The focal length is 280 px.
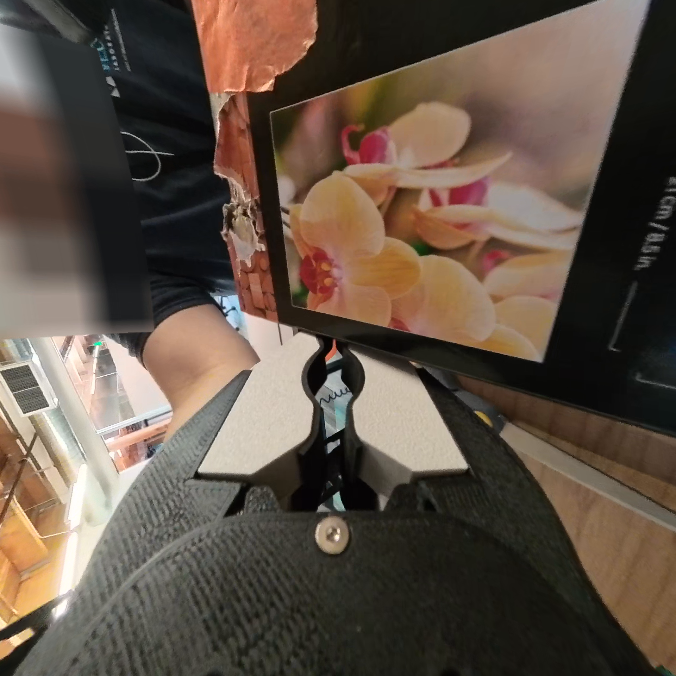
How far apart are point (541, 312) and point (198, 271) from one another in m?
0.429

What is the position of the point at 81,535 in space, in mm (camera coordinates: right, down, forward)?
(-3710, 2855, 4103)

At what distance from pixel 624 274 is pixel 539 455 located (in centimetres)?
15.0

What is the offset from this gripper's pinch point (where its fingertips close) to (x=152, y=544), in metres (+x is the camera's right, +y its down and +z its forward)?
(-0.033, 0.051, -0.101)

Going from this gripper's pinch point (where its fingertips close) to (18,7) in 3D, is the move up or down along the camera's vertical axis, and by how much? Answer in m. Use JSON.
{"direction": "up", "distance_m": 0.180}

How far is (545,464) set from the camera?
0.159m

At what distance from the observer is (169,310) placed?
367 mm

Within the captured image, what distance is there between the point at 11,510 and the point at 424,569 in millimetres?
5579

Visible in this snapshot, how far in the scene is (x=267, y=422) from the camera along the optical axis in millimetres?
76

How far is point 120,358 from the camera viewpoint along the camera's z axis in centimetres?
473.9

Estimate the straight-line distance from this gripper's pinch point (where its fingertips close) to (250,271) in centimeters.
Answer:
5.2

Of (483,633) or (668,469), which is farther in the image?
(668,469)

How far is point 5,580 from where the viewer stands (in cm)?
336.5

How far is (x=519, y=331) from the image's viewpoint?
0.063 metres

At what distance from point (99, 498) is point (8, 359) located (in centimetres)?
237.1

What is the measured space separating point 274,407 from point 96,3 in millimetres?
240

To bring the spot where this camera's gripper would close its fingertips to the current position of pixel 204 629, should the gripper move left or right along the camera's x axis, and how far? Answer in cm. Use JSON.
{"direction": "left", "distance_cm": 1.7}

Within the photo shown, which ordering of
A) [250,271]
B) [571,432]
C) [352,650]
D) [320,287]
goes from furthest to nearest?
[571,432] → [250,271] → [320,287] → [352,650]

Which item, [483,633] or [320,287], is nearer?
[483,633]

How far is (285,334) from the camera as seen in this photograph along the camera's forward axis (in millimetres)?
1575

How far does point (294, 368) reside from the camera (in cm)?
9.5

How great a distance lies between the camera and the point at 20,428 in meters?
4.049

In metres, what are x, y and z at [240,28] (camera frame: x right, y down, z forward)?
(-0.028, -0.089, 0.082)

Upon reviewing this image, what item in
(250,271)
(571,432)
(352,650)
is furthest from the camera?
(571,432)

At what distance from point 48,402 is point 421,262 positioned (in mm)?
5134

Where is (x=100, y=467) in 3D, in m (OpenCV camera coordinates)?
(-3.883, 2.118, 4.630)
